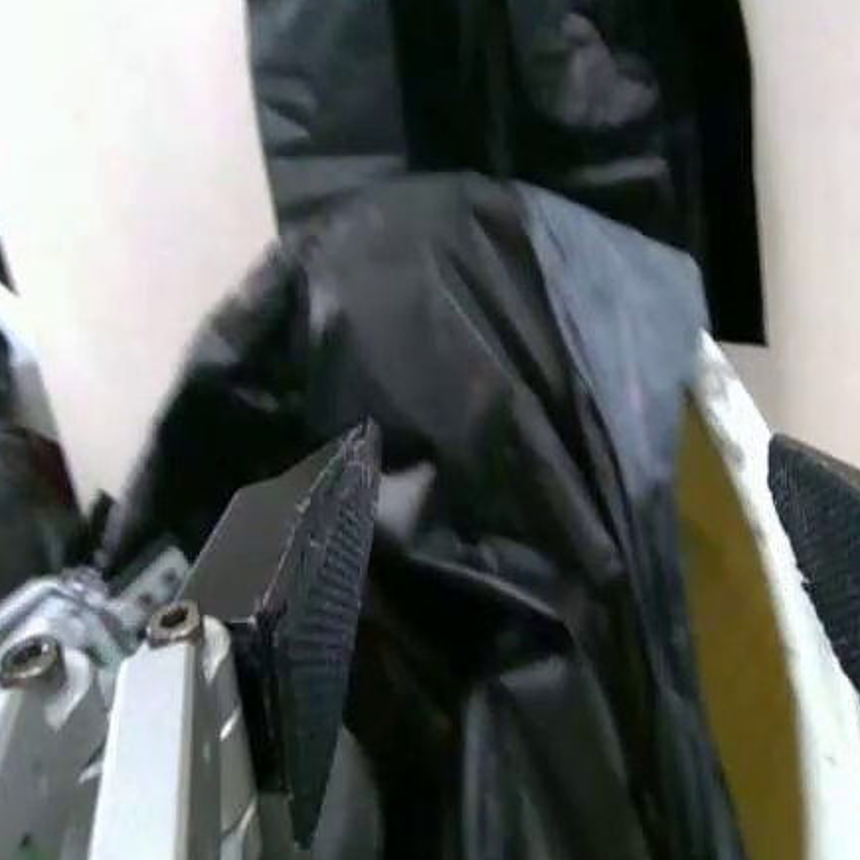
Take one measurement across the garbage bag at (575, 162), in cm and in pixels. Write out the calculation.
Real size ~ 27.8 cm
Edge pixels: (267, 162), (752, 162)
Size in pixels = 752 - 267 = 485 px
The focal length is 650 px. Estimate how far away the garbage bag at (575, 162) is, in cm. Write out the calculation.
Depth = focal length * real size / size in pixels = 650 * 27.8 / 485 = 37.3 cm
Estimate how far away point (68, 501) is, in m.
0.680
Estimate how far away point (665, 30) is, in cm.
34.7
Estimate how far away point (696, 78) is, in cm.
34.7
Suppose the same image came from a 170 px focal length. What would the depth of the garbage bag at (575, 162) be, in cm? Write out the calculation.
Depth = focal length * real size / size in pixels = 170 * 27.8 / 485 = 9.7 cm
